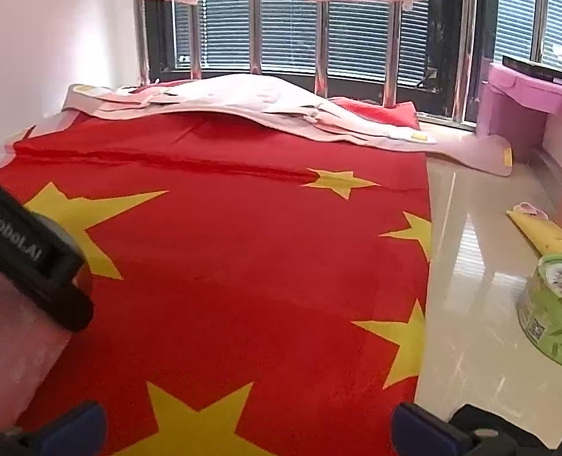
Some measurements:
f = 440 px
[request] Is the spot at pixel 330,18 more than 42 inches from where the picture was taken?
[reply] No.
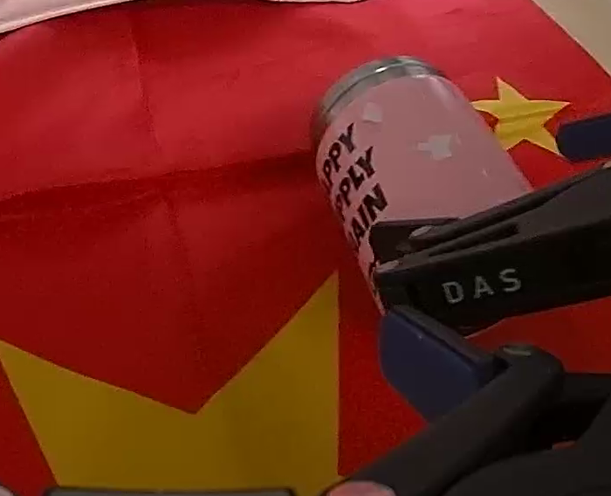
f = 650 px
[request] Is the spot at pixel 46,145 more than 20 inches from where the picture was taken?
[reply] No.
